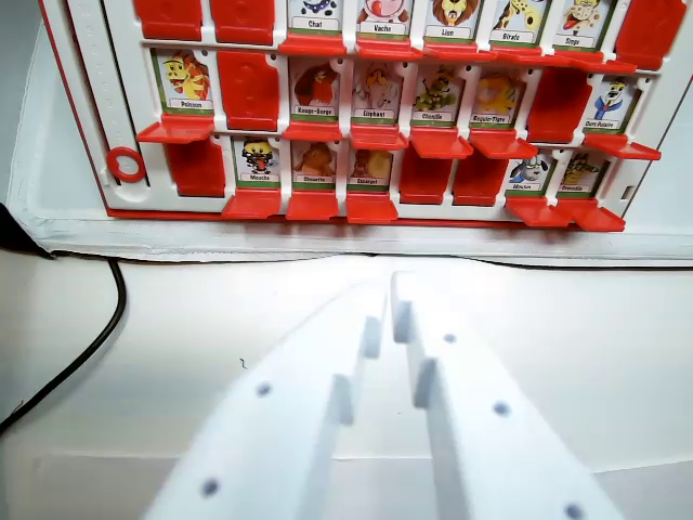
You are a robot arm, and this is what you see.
* **point-to-point distance the point at 491,181–the red game board near 108,98:** 208 millimetres
* **farthest of the red game board near 108,98 and the point at 252,287:** The point at 252,287
* **estimated depth of the point at 112,208:** 220 millimetres
* **the point at 491,181 depth:** 221 millimetres
* **range the point at 3,106 to the point at 348,161:** 216 millimetres
* **range the point at 112,208 to the point at 47,66:** 118 millimetres
* **foreground pick, the point at 504,427 vs the point at 3,106:** The point at 504,427
* **distance from camera to the point at 348,161:** 215 millimetres
